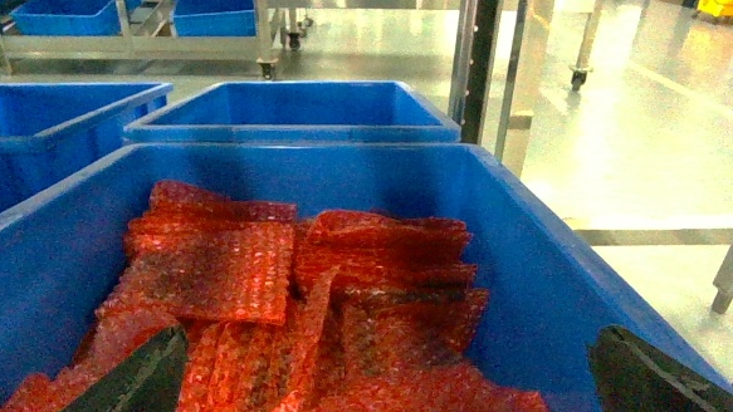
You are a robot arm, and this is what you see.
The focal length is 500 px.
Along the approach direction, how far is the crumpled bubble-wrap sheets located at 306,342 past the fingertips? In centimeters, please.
16.2 cm or so.
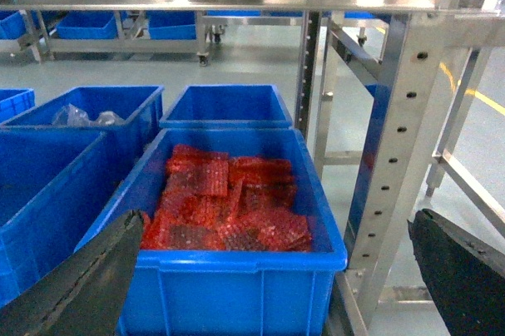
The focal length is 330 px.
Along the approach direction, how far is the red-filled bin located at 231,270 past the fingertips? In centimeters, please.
19.6 cm or so.
